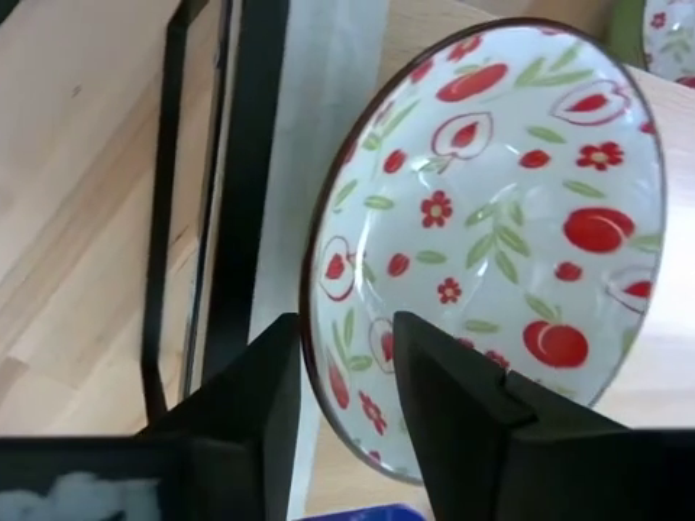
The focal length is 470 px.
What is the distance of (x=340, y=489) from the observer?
0.189m

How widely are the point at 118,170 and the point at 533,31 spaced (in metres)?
0.224

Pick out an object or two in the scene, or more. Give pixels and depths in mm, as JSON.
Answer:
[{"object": "floral mini bowl", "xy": [487, 230], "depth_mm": 153}]

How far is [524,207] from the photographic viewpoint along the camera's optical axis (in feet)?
0.496

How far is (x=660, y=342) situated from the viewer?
264mm

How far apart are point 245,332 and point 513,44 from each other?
93mm

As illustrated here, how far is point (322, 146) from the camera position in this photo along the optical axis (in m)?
0.151

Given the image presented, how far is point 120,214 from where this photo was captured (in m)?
0.260

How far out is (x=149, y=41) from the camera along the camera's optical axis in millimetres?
248

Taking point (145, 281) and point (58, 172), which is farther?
point (145, 281)

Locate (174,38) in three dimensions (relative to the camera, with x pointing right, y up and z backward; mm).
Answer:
(-96, 123, -253)

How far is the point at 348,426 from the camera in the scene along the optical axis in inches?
4.42

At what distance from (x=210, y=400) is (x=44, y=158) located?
23.5cm

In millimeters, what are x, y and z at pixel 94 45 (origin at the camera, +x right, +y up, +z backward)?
(-133, 114, -237)

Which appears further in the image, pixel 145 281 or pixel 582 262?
pixel 145 281

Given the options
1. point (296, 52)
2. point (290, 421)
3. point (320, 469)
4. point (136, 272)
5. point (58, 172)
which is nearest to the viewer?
point (290, 421)

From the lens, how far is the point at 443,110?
124 millimetres

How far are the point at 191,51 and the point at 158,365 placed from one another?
18.9cm
